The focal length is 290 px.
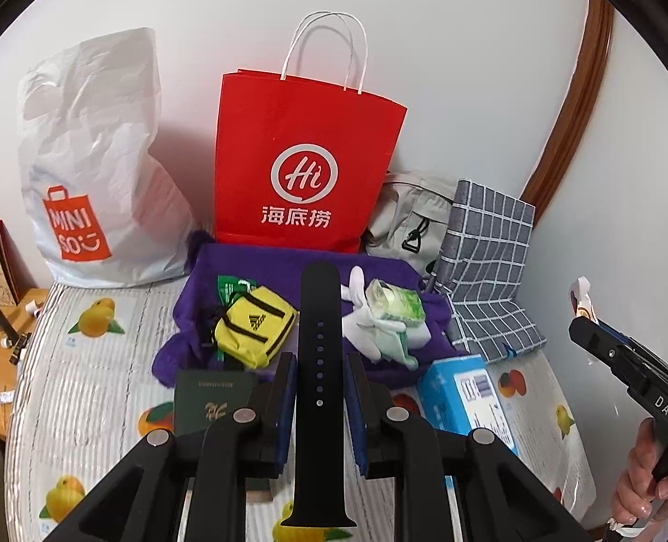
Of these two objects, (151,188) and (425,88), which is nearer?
(151,188)

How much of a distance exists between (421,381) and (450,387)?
0.048m

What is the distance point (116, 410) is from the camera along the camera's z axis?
0.208 metres

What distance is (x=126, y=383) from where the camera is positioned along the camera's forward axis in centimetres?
23.3

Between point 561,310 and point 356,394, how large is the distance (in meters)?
0.718

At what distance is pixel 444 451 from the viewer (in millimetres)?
64

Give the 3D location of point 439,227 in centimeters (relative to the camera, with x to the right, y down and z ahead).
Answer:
(17.6, -7.4, 45.0)

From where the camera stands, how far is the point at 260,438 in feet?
0.226

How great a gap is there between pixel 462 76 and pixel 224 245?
0.504 m

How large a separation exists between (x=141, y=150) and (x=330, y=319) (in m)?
0.240

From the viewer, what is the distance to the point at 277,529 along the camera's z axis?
0.582 ft

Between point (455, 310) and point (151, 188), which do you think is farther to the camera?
point (455, 310)

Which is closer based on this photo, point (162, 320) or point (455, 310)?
point (162, 320)

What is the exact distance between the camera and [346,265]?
0.441 m

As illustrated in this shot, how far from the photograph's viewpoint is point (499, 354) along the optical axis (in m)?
0.392

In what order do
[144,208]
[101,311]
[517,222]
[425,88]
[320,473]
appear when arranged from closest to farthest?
[320,473], [144,208], [101,311], [425,88], [517,222]

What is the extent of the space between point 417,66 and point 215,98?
324 millimetres

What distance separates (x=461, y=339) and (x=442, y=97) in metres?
0.414

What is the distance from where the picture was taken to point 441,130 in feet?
1.524

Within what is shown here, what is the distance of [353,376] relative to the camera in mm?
99

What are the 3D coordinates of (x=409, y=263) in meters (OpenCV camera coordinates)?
(0.128, -0.013, 0.476)

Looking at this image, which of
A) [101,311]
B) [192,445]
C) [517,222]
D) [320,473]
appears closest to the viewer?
[192,445]

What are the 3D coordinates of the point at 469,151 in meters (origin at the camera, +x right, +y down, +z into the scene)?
(0.282, -0.249, 0.506)
